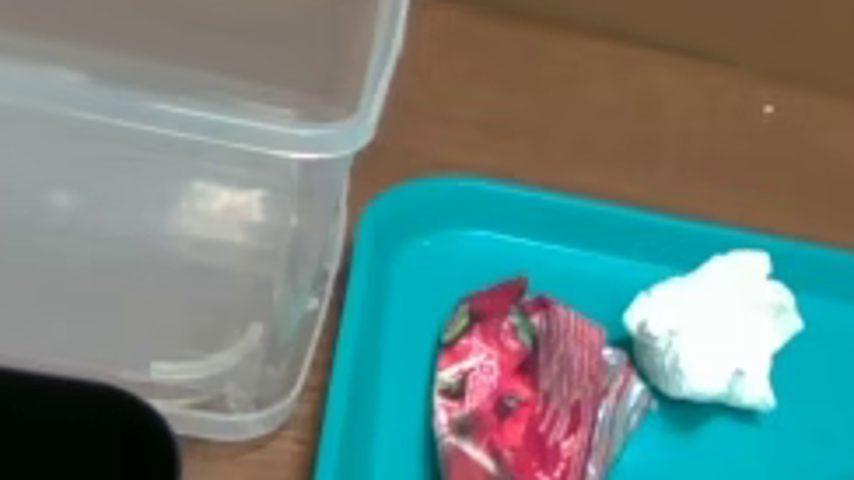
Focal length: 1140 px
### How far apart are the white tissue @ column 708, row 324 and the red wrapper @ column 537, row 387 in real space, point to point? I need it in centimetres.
around 6.6 centimetres

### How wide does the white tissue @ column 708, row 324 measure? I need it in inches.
around 2.1 inches

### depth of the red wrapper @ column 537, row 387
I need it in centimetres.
around 33.7 centimetres

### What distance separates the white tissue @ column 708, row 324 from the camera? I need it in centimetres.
around 36.4 centimetres

